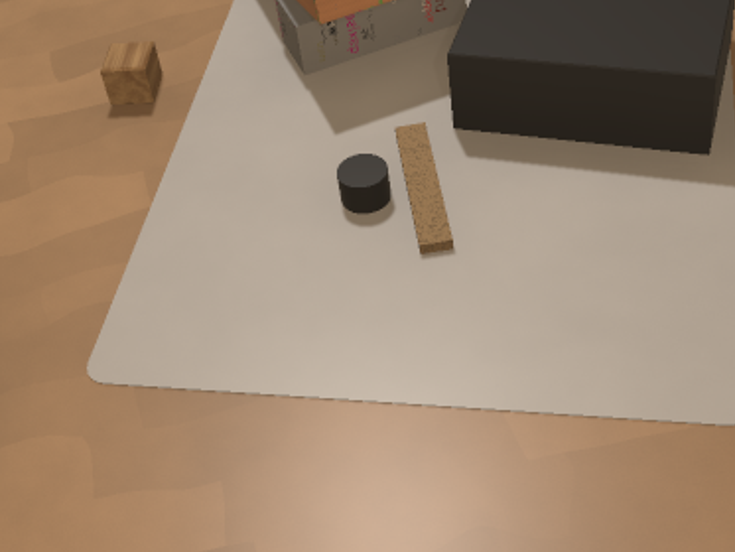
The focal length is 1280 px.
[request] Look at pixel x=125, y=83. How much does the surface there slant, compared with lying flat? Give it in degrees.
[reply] 90
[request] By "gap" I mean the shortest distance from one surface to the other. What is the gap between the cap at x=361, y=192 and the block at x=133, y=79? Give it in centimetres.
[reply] 13
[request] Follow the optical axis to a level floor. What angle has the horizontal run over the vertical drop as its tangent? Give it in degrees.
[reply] 45
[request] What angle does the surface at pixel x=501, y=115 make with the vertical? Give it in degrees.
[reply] 0
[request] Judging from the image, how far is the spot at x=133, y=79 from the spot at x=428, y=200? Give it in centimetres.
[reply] 18
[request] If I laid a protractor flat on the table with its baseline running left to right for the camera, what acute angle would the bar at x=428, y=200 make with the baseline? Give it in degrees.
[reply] 84
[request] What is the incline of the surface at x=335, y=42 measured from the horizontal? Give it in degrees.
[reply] 90
